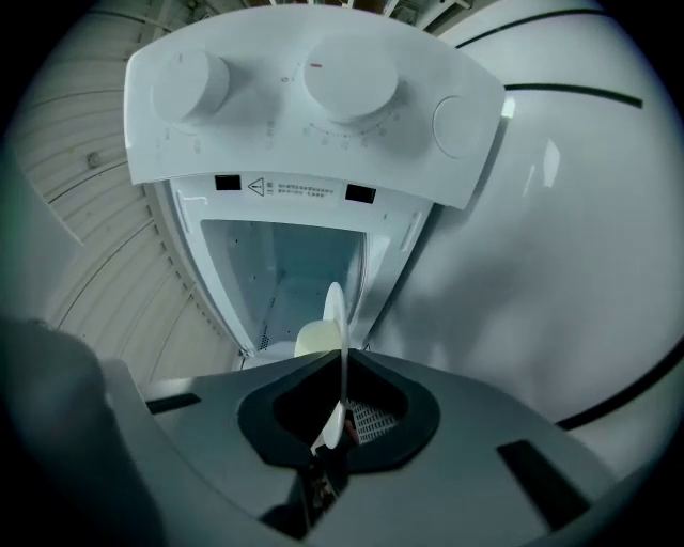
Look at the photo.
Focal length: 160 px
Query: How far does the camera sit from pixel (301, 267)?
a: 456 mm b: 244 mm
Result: a: 456 mm
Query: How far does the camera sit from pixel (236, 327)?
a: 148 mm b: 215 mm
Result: b: 215 mm
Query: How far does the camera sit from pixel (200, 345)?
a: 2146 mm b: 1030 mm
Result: a: 2146 mm
